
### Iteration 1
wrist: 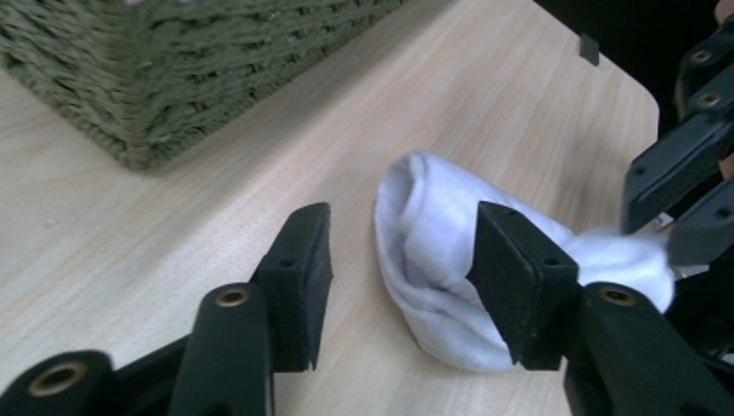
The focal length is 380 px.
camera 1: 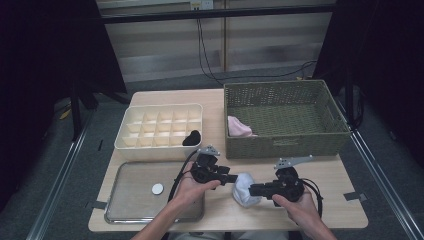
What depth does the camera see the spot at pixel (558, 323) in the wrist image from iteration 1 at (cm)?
7.2 cm.
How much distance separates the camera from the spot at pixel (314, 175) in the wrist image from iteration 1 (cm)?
The depth is 16.6 cm.

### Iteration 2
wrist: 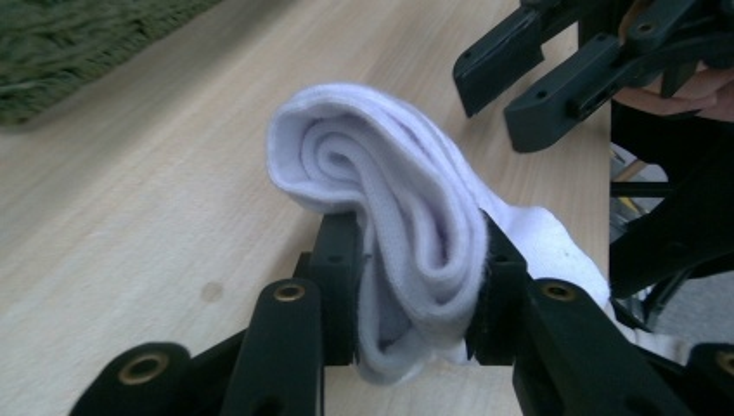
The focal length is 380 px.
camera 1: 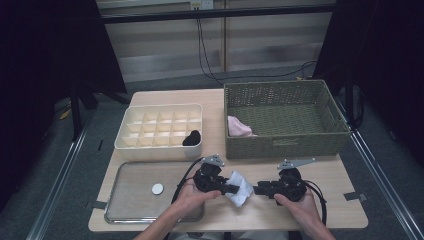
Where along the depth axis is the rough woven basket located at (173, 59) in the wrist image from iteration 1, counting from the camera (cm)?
Looks like 11.2 cm.
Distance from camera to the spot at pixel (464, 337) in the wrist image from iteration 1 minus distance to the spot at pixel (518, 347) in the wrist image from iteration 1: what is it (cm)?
It's 5.8 cm farther away.
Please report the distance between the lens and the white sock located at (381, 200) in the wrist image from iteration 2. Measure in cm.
Roughly 8.6 cm.
